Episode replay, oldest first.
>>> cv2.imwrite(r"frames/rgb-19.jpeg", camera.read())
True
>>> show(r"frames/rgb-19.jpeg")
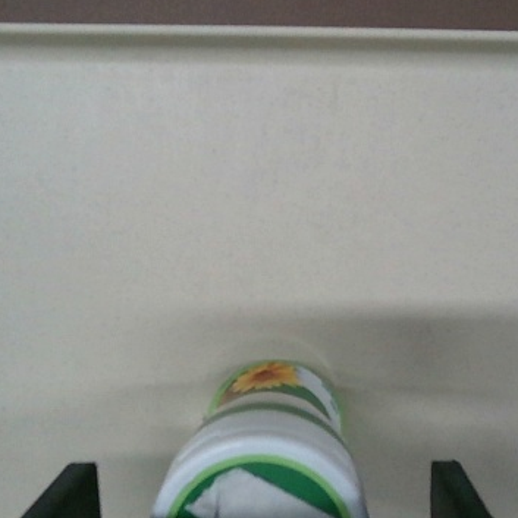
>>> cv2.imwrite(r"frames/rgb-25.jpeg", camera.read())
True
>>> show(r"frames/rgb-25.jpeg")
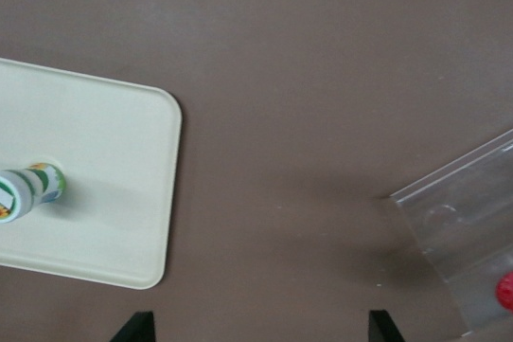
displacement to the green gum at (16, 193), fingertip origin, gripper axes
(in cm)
28.0 cm to the left; 1.7 cm up; 23.3 cm forward

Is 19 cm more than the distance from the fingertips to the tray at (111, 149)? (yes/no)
no

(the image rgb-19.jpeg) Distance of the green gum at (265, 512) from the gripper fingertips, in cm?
2.0 cm

